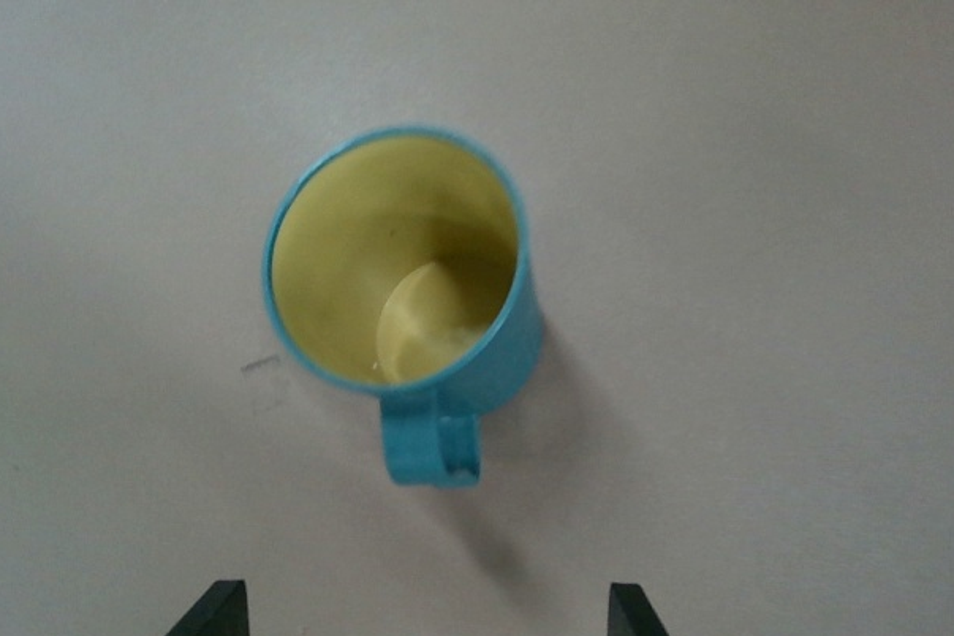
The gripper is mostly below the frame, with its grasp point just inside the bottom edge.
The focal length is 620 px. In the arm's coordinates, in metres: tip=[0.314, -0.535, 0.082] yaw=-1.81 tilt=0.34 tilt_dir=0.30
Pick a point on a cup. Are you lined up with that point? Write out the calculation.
Cup: at (396, 276)
Going straight down, the gripper lands at: (482, 580)
Offset right in the picture ≈ -0.034 m
Offset up in the picture ≈ 0.130 m
Picture right, in the arm's axes = (cos(yaw), sin(yaw)) = (cos(-1.81), sin(-1.81)) = (-0.237, -0.972)
Picture up, in the arm's axes = (-sin(yaw), cos(yaw)) = (0.972, -0.237)
Move = offset right · picture right + offset up · picture up = -0.034 · (-0.237, -0.972) + 0.130 · (0.972, -0.237) = (0.134, 0.002) m
New position = tip + move = (0.314, -0.535) + (0.134, 0.002) = (0.448, -0.533) m
Length of the move = √(0.134² + 0.002²) = 0.134 m
Lined up (within 0.02 m)? 0.134 ≥ 0.02, so no
